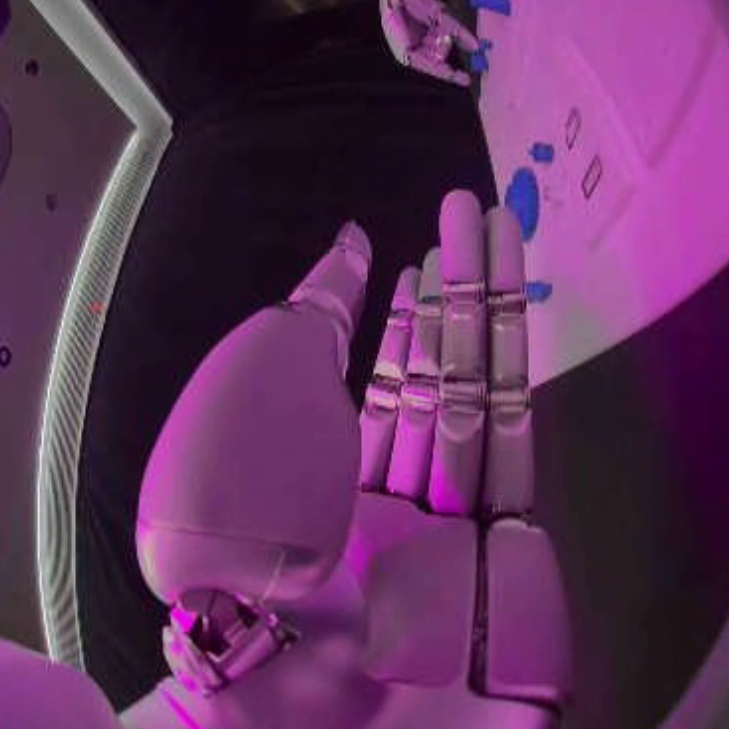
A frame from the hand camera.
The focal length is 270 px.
Prompt: Any idea how far the spot at (106,408) is from the spot at (142,153) (millimetres)?
Response: 1322 mm

Prompt: So how far away from us is the spot at (94,249) in this picture (millimetres)?
Response: 968 mm

Prompt: I want to know how far the spot at (185,245) is from the camera. In millimetres, please.
Response: 910 mm

Prompt: Which one is closer to the lens, the spot at (449,126) or the spot at (106,408), in this image?
Response: The spot at (449,126)

Prompt: If I'm looking through this camera, how far away is the spot at (261,287) (millimetres)?
Response: 776 mm

